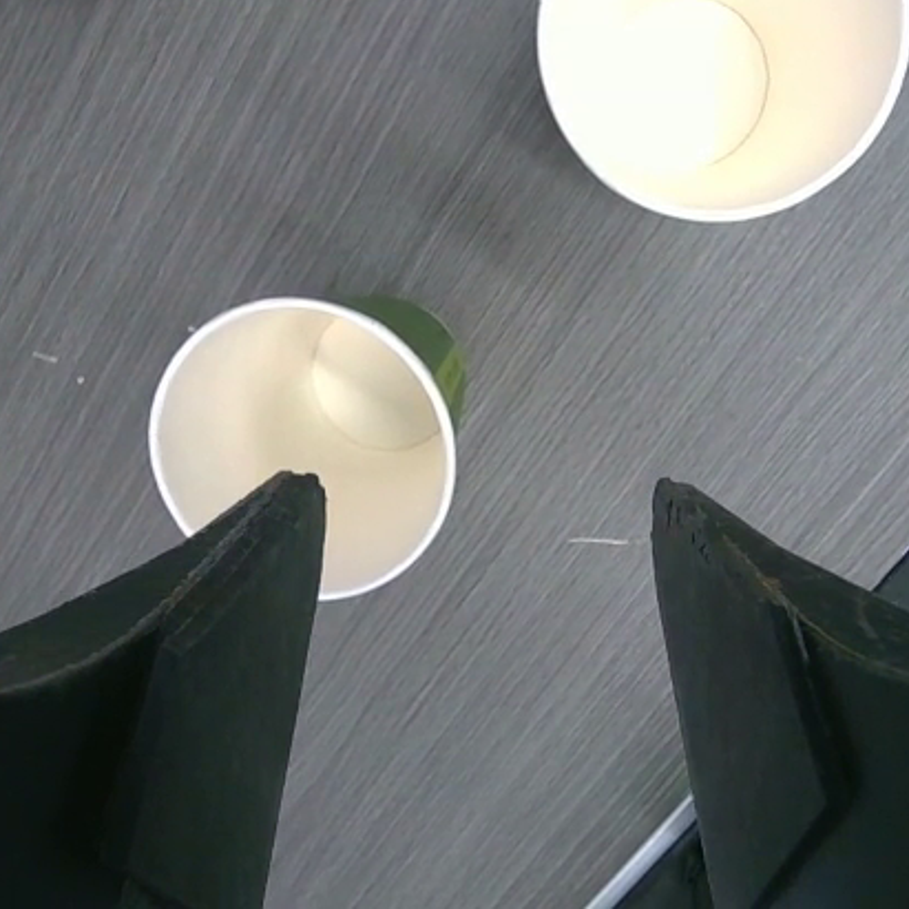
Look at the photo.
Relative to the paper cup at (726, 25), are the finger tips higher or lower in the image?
lower
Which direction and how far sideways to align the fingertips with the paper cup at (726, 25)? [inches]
right by 3.3
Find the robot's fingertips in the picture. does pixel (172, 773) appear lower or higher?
lower
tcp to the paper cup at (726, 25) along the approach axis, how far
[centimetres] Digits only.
20.6
